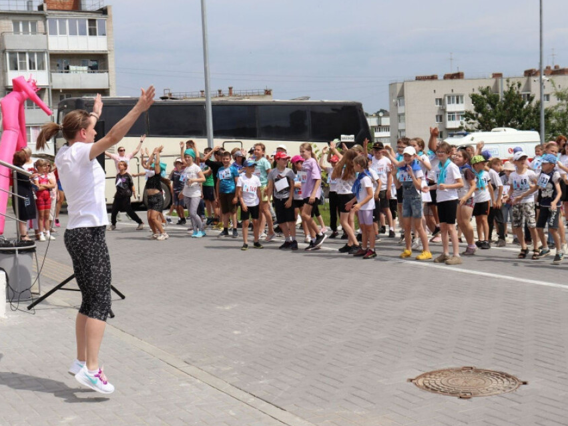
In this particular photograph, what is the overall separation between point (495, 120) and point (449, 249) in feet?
183

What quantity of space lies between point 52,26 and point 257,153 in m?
58.3

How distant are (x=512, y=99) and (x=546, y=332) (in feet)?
206

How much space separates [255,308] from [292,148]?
21491 millimetres

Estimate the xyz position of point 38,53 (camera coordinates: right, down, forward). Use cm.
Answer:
(-2093, -1363, 6779)

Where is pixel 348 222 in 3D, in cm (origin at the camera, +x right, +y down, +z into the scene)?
(112, 16, 1398)

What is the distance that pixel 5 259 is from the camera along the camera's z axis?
30.3ft

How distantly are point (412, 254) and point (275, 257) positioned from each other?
228cm

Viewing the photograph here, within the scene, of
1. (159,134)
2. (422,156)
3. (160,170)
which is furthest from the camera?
(159,134)

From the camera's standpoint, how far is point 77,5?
236 ft

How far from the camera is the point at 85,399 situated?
5.57 metres

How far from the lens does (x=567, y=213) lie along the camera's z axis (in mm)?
16869

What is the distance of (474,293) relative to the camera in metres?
9.83

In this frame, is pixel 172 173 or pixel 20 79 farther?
pixel 172 173

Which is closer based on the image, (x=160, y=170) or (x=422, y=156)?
(x=422, y=156)

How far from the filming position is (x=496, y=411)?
17.8ft

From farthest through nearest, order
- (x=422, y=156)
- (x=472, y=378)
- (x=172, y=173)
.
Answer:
(x=172, y=173), (x=422, y=156), (x=472, y=378)

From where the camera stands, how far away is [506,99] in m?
67.8

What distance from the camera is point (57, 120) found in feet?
99.2

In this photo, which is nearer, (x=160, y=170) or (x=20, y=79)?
(x=20, y=79)

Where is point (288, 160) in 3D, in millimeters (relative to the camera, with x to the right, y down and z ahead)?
(84, -956, 14715)

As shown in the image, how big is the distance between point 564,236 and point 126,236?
30.3 ft

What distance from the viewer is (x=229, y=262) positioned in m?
13.1
